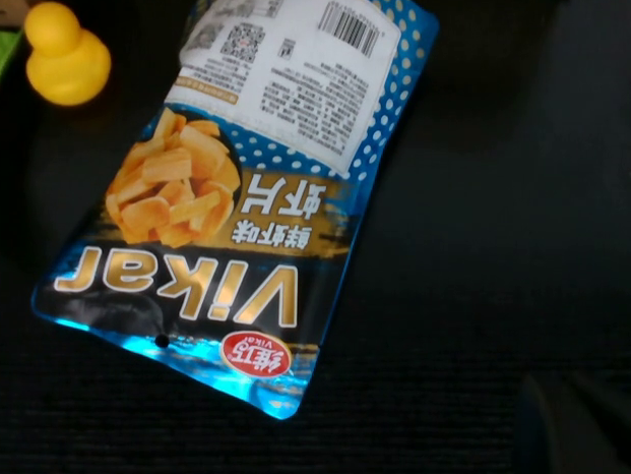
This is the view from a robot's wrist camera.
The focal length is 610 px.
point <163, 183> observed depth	0.303 m
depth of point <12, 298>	0.326 m
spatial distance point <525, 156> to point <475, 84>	0.052 m
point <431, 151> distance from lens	0.349 m
